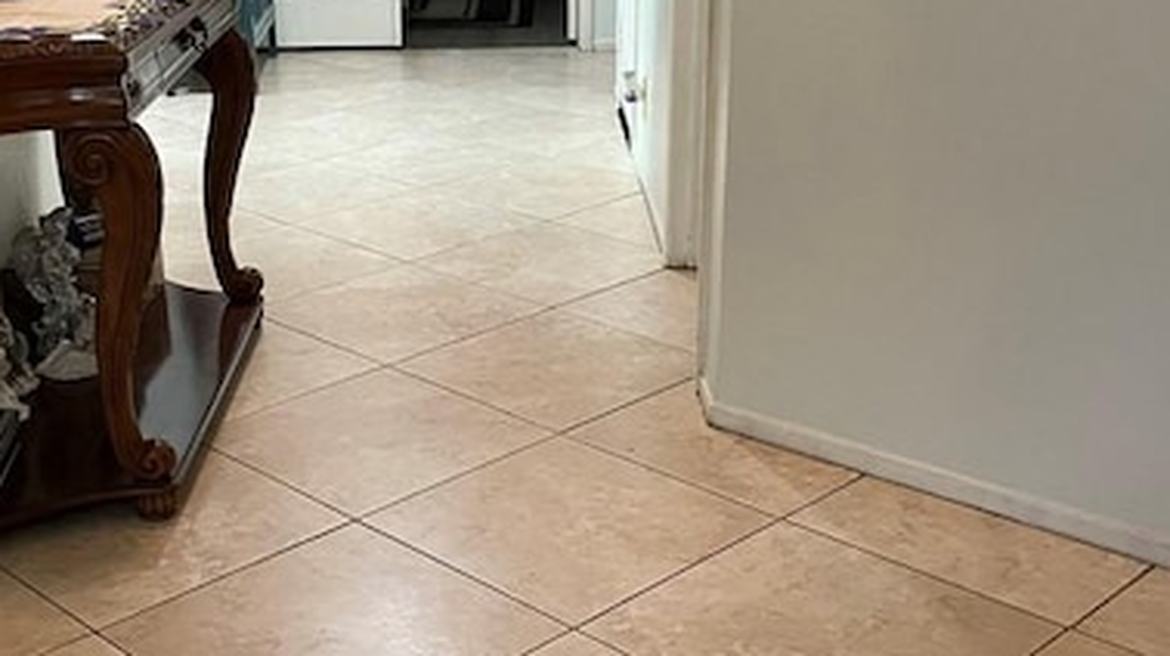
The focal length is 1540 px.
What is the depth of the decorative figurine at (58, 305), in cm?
302.7
